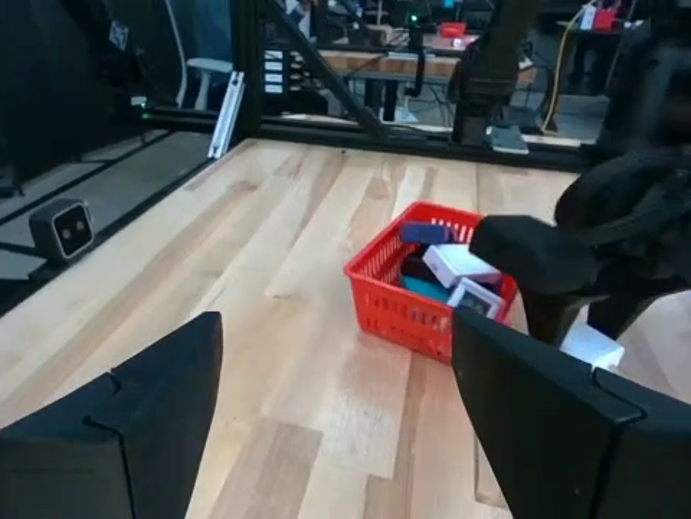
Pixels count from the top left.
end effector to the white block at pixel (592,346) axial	17.7 centimetres
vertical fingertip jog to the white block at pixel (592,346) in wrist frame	Down: 11.2 centimetres
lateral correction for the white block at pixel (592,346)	Right
